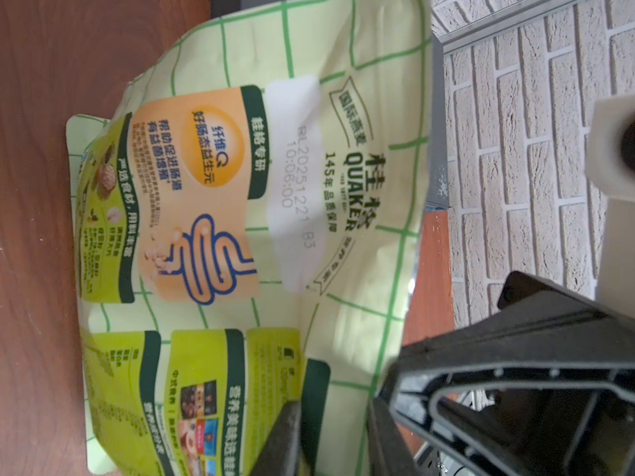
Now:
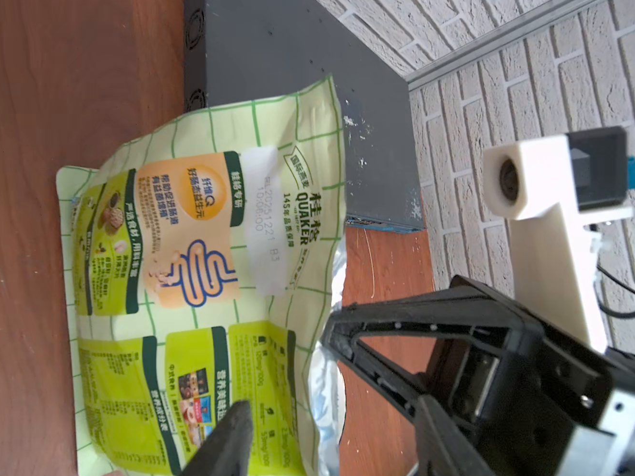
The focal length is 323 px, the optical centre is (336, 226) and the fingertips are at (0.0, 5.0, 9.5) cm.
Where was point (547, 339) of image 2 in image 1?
out of view
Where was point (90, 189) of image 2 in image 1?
[96, 142]
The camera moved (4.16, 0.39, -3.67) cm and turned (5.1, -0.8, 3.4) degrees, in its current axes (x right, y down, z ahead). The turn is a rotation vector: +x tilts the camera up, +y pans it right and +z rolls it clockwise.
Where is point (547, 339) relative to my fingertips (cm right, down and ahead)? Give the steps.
Same point in image 1: out of view, so can't triangulate
Depth by eye ≈ 13.8 cm
Right of the camera ≈ 9.0 cm
Down from the camera ≈ 4.5 cm
From the fingertips = (right, down, depth) − fingertips = (9.0, 4.5, 13.8) − (0.0, 5.0, 9.5) = (9.0, -0.5, 4.3) cm
Between the fingers? no
